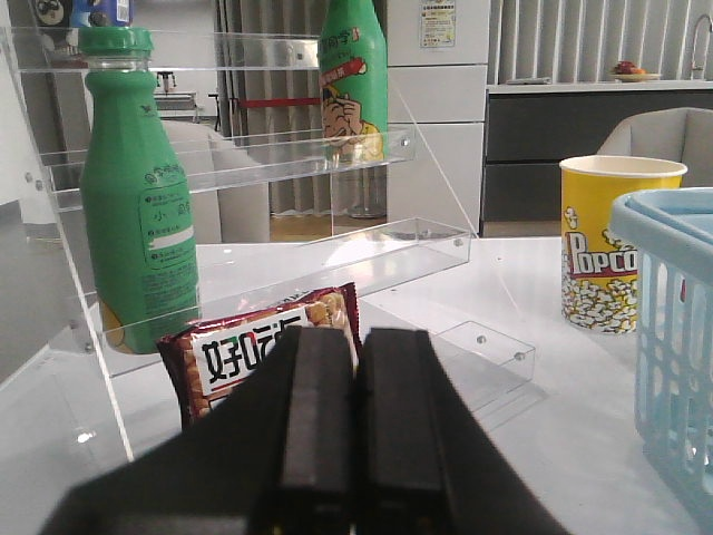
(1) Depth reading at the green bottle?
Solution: 335mm.
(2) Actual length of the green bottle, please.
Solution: 197mm.
